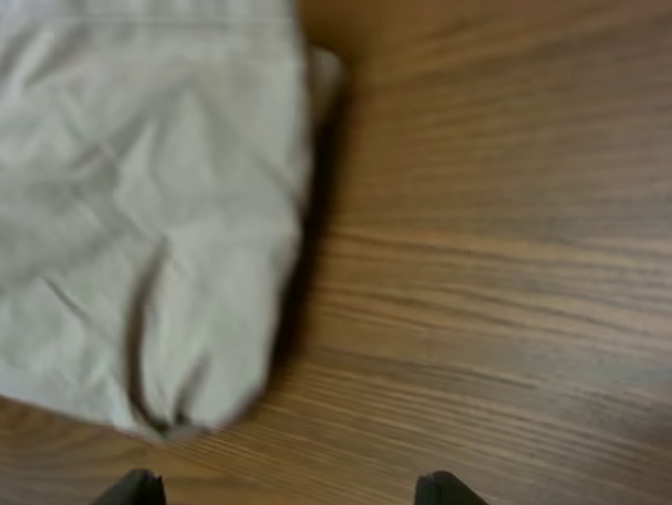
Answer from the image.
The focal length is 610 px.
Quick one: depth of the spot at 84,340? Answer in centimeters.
31.7 cm
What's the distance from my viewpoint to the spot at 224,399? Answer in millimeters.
313 mm
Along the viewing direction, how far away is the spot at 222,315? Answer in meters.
0.314 m
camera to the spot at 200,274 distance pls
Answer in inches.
12.5 in
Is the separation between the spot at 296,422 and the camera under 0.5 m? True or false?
true
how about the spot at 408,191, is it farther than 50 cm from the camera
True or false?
false
